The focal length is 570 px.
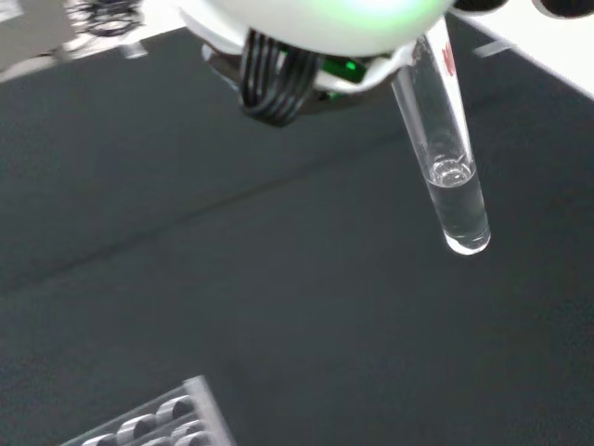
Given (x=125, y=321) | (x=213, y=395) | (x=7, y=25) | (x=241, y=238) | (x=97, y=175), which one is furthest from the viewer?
(x=7, y=25)

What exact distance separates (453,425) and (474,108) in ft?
1.212

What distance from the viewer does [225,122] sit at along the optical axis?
63.5 centimetres

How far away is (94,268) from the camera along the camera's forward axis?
1.643ft

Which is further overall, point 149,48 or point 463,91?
point 149,48

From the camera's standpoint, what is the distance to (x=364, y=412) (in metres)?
0.403

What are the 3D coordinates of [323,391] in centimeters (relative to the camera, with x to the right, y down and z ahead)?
(1.7, 12.2, 41.4)

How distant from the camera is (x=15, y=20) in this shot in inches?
69.61

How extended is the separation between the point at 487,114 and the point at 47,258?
1.543 feet

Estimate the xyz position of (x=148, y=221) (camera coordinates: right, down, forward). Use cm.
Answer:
(-14.3, -0.2, 53.7)

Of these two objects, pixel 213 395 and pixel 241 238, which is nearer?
pixel 213 395

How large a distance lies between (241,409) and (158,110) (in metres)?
0.380

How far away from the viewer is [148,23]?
2.110 metres

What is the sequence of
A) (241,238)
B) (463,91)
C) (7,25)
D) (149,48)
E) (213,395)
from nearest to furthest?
(213,395) → (241,238) → (463,91) → (149,48) → (7,25)

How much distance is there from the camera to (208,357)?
438mm

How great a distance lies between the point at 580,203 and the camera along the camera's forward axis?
0.529 meters

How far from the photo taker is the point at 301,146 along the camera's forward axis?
1.973 ft

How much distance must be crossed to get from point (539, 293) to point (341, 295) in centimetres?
16.1

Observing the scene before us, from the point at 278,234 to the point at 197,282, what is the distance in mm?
86

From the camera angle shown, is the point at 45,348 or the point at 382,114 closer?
the point at 45,348

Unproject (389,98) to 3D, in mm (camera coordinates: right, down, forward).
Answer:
(103, -145, 653)

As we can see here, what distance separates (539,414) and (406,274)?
0.145 m

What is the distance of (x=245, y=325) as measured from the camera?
1.492 feet
